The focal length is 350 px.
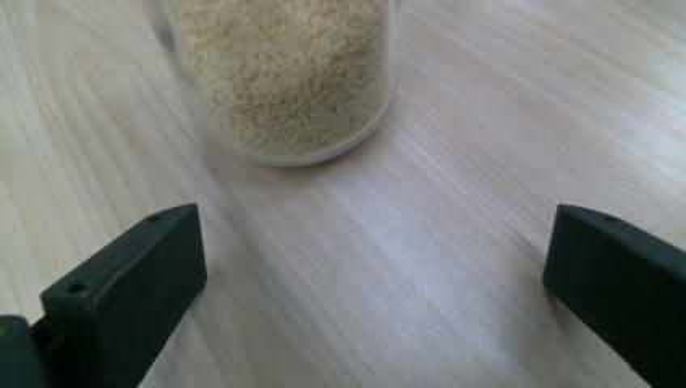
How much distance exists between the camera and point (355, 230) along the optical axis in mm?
139

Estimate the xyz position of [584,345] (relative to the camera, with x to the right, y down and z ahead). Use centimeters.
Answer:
(8.1, 5.1, 11.7)

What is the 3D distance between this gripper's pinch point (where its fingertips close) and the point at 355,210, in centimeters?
3.1

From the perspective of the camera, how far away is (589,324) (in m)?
0.082

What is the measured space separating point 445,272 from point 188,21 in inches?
4.72

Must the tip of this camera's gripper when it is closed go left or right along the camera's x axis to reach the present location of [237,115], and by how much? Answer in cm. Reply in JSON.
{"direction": "left", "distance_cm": 4.6}

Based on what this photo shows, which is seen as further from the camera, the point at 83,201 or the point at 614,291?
the point at 83,201

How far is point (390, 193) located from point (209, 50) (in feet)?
0.278

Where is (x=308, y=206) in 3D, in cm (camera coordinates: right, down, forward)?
(-1.4, 0.5, 14.5)

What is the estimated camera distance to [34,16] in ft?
0.690

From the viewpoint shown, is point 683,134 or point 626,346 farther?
point 683,134

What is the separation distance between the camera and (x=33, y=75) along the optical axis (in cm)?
18.6

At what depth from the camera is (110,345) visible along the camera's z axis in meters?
0.062

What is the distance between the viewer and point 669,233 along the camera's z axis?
0.133m

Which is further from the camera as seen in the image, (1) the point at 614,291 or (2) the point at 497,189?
(2) the point at 497,189

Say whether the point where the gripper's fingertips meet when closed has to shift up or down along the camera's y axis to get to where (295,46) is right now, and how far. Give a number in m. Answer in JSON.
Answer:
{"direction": "up", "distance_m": 0.052}

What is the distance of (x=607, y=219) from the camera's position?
0.081 m

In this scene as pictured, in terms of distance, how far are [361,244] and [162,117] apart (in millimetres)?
115

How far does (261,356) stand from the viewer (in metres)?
0.118

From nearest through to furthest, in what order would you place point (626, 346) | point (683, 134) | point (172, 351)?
point (626, 346) → point (172, 351) → point (683, 134)

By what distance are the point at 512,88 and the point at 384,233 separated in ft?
0.329

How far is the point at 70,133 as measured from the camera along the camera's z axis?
0.546 feet

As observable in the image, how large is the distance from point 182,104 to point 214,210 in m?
0.065

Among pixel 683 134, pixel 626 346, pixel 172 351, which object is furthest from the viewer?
pixel 683 134

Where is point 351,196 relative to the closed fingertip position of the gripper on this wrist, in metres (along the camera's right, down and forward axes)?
(-0.005, -0.005, 0.034)

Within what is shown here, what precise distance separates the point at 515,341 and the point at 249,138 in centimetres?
11.9

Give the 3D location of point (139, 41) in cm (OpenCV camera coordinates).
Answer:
(-11.4, -8.6, 19.7)
